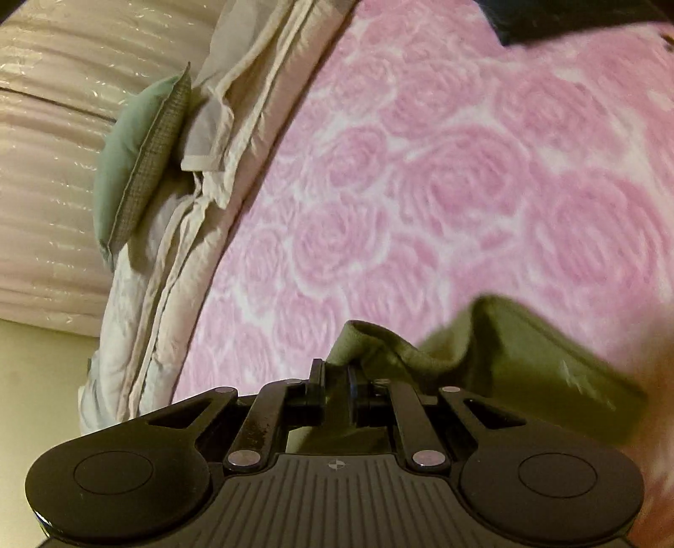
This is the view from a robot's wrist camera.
Please estimate how far the pale green cushion near (126, 160) lies from the spot at pixel (502, 185). Measure in m. Tell me briefly. Somewhere around 0.595 m.
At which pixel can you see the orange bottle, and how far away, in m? I don't see any orange bottle in this image.
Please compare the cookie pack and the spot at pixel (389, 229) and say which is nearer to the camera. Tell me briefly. The camera can't see the cookie pack from here.
Locate any blanket and estimate the distance from the camera (m). (442, 168), 0.280 m
